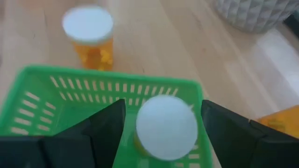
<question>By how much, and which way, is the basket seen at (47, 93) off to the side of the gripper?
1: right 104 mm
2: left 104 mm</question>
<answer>2</answer>
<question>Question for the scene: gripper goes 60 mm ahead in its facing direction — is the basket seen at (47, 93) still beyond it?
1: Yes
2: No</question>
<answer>2</answer>
